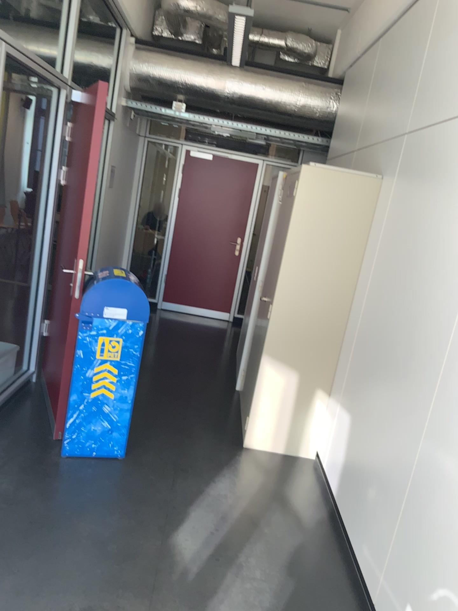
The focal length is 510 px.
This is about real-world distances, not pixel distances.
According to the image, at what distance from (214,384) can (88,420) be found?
1.73 metres

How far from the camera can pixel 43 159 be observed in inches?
138

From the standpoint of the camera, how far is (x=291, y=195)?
156 inches

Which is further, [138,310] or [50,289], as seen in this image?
[50,289]

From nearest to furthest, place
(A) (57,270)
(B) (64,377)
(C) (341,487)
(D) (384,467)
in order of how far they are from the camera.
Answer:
(D) (384,467) → (C) (341,487) → (B) (64,377) → (A) (57,270)

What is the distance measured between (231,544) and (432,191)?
1.92m

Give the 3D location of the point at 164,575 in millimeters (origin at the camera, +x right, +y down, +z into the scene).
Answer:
(-282, 1169, 2203)

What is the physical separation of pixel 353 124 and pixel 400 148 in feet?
4.73

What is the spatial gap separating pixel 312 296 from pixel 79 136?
1.71 m

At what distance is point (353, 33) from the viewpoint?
4508 mm

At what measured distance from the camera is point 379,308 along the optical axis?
276 cm

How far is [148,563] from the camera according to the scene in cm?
226

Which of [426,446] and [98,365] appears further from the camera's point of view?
[98,365]

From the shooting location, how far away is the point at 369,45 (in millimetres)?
3965

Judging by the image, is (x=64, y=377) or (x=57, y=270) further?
(x=57, y=270)

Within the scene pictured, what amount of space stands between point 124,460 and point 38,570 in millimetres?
967

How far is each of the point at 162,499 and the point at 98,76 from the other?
7.91 feet

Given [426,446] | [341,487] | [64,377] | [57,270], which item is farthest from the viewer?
[57,270]

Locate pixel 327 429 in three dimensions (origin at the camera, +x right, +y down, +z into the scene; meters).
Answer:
(0.62, 0.81, 3.30)

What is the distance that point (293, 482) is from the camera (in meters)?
3.16

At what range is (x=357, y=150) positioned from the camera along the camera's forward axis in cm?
392

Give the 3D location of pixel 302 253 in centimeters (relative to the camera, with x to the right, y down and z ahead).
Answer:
(46, -32, 322)

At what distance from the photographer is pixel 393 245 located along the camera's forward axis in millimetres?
2701
